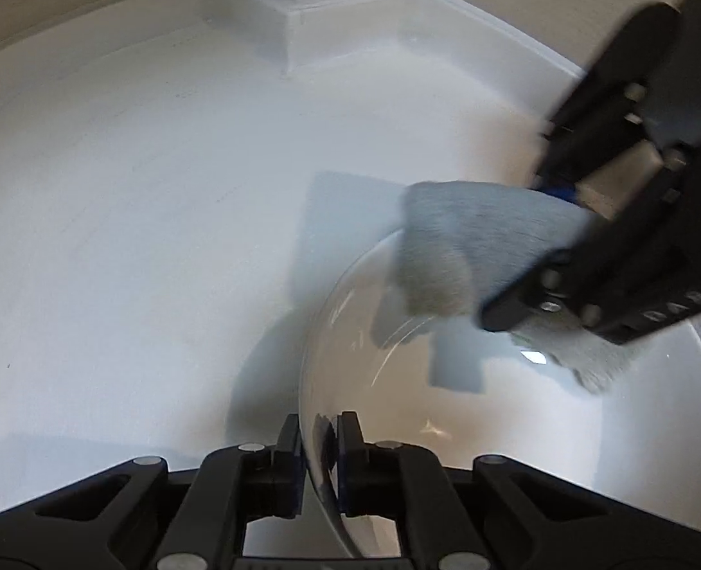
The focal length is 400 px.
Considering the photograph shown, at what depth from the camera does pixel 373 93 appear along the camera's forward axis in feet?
1.13

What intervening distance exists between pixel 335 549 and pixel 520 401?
114mm

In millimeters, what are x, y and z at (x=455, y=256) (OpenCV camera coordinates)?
(42, -12, 165)

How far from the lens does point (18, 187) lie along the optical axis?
251 millimetres

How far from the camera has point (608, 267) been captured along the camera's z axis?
0.12 meters

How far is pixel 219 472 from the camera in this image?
0.08 meters

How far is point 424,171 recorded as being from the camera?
0.28 metres

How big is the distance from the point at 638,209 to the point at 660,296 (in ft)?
0.09

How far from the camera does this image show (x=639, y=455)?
191 millimetres

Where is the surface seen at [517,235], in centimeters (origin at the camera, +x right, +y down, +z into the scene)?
(6.7, -2.1, 16.0)

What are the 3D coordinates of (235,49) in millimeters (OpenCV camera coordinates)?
(-115, -248, 378)

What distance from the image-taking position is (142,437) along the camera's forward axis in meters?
0.16

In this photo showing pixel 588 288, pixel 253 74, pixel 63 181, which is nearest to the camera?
pixel 588 288

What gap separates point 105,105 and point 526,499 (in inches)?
16.32

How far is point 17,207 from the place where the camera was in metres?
0.24

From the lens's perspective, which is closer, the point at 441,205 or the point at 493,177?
the point at 441,205

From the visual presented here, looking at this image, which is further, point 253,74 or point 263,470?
point 253,74

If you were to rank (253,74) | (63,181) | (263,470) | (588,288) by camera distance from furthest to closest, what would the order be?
(253,74) > (63,181) > (588,288) > (263,470)

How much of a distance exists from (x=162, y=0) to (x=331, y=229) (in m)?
0.37

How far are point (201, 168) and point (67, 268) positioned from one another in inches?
4.44

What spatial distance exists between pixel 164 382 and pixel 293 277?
86mm

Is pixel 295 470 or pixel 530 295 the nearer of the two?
pixel 295 470

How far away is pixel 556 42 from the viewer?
32.4 centimetres
